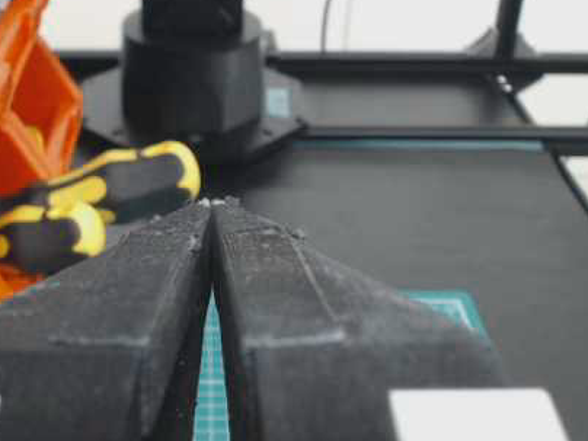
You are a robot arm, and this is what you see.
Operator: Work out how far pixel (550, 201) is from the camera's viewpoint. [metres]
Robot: 0.773 m
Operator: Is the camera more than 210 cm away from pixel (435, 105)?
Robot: no
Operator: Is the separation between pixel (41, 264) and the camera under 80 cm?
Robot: yes
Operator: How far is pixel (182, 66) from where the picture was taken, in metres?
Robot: 0.758 m
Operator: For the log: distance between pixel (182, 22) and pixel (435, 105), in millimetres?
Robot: 281 mm
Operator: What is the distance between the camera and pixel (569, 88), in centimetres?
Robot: 208.9 cm
